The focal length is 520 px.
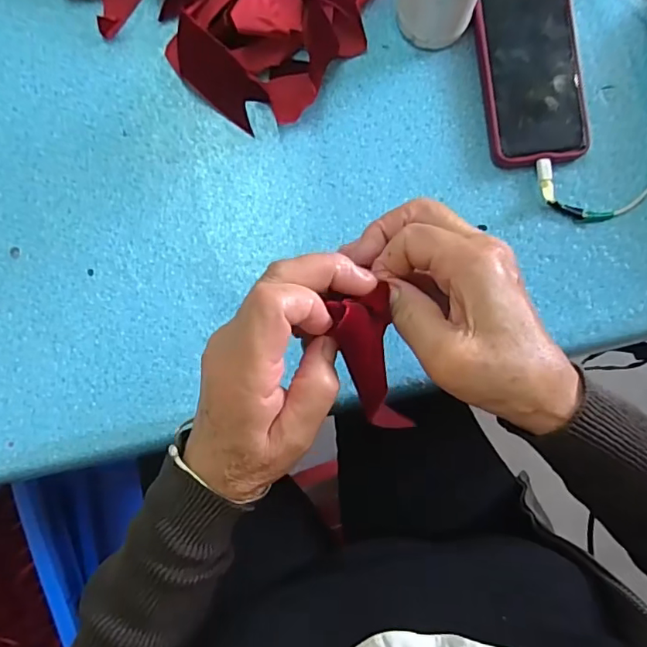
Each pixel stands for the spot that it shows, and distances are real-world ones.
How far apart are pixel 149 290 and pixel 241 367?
0.21 meters

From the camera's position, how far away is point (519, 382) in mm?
241

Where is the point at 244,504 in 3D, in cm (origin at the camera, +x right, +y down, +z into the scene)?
(-4.2, 9.9, 27.3)

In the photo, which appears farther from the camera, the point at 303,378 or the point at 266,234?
the point at 266,234

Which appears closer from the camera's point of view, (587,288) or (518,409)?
(518,409)

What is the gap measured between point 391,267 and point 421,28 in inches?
9.58

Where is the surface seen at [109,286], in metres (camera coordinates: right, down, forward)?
(-0.167, -0.026, 0.413)

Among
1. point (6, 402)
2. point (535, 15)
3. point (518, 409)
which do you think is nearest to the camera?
point (518, 409)

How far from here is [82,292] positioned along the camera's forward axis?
411 mm

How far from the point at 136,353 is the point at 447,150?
296 millimetres

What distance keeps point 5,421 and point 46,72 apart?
0.28 m

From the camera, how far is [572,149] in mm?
427

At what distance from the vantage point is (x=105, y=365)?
40.4cm

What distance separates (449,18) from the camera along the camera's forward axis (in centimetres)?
41.6

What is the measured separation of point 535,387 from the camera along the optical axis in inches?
9.56

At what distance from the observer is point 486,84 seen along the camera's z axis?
437 mm

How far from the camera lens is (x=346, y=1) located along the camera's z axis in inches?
17.22

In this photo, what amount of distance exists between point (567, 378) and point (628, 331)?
21.3 cm

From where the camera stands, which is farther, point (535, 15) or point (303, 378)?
point (535, 15)

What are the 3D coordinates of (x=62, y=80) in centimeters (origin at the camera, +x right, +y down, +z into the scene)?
(-20.5, -18.8, 43.5)

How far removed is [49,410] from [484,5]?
46.4 centimetres

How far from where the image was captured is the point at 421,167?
0.43m

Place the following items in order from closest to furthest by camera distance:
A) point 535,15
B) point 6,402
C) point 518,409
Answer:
point 518,409 < point 6,402 < point 535,15
